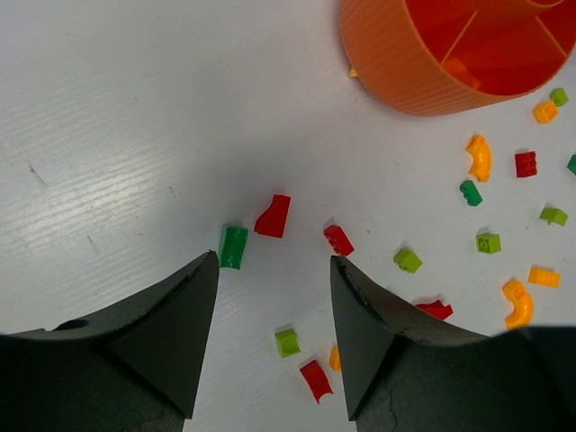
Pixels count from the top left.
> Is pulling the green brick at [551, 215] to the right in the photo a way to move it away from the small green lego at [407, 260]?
Yes.
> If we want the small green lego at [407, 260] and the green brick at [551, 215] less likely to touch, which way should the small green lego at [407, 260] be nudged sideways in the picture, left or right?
Left.
